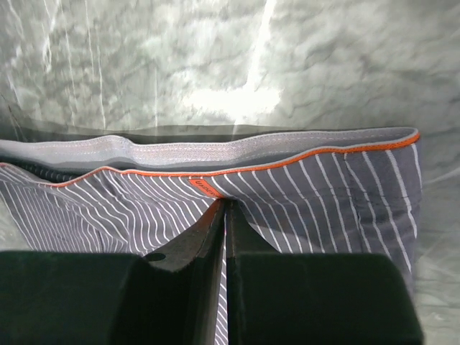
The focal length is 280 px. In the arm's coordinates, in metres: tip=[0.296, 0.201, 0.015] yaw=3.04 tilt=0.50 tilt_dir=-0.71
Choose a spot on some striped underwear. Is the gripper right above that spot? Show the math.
Striped underwear: at (317, 192)
Going straight down, the gripper lands at: (225, 205)
Error right in the image ≈ 0.045 m
Error up in the image ≈ 0.025 m
Image right, in the arm's axes = (cos(yaw), sin(yaw)) = (cos(3.04), sin(3.04)) = (-0.995, 0.101)
Image up, in the arm's axes = (-sin(yaw), cos(yaw)) = (-0.101, -0.995)
Move = error right · image right + error up · image up = 0.045 · (-0.995, 0.101) + 0.025 · (-0.101, -0.995) = (-0.047, -0.020) m
New position = tip + move = (0.296, 0.201) + (-0.047, -0.020) = (0.249, 0.181) m
Distance to move = √((-0.047)² + (-0.020)²) = 0.051 m
Lined up (within 0.02 m)? 0.051 ≥ 0.02, so no
